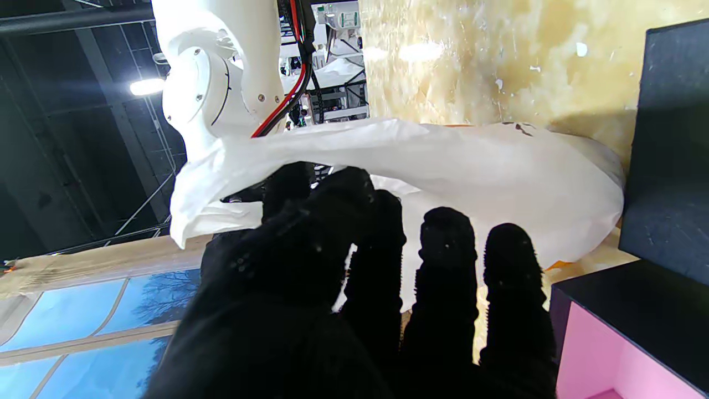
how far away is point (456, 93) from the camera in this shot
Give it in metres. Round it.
0.40 metres
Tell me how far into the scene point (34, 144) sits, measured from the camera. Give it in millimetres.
2995 millimetres
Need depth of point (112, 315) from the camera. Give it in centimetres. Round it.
77 centimetres
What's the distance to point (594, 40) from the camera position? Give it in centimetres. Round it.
21 centimetres
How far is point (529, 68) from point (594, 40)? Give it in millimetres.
62 millimetres
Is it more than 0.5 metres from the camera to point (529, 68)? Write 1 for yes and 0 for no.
0
